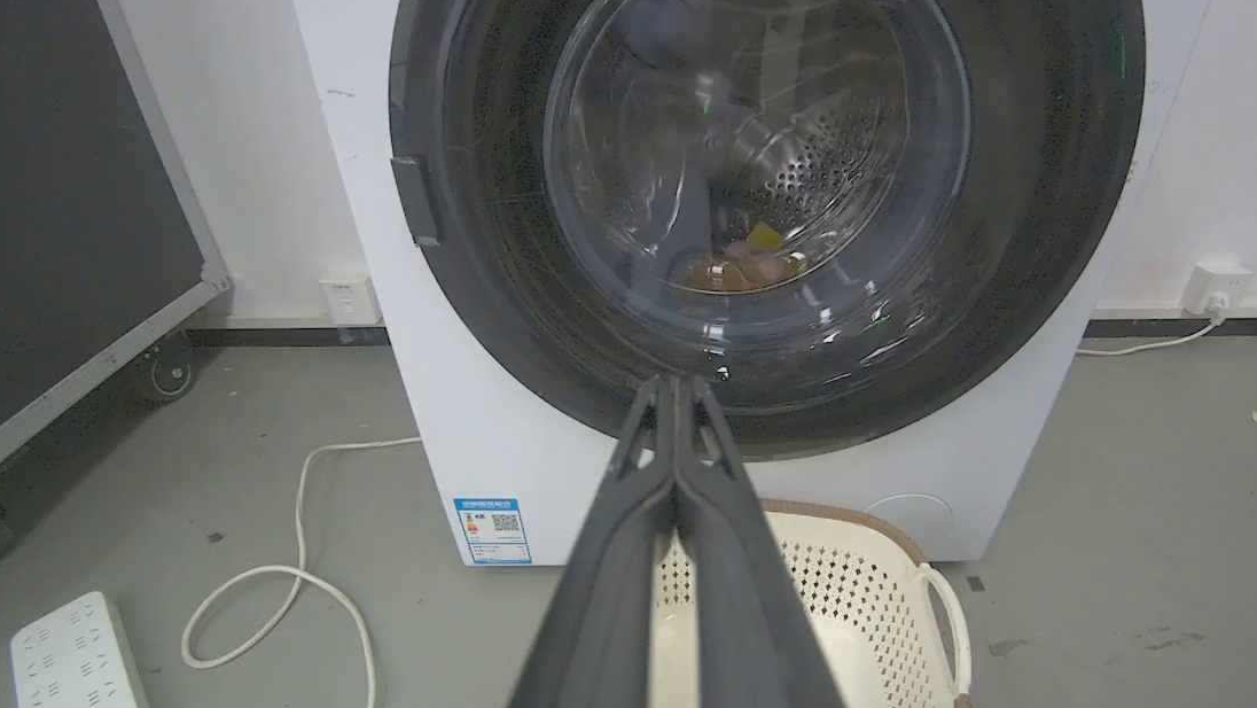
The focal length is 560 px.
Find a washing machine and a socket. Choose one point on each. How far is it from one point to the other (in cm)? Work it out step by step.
Washing machine: at (755, 172), depth ~ 44.9 cm
Socket: at (1218, 278), depth ~ 102.9 cm
Offset across the image ~ 96.2 cm
Depth offset = 102.9 - 44.9 = 58.0 cm
Total distance = sqrt(offset across the image**2 + depth offset**2) = sqrt(96.2**2 + 58.0**2) = 112.3 cm
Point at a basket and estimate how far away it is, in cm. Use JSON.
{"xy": [861, 570], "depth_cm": 57.9}
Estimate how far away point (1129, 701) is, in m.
0.547
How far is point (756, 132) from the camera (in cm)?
43.2
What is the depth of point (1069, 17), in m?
0.330
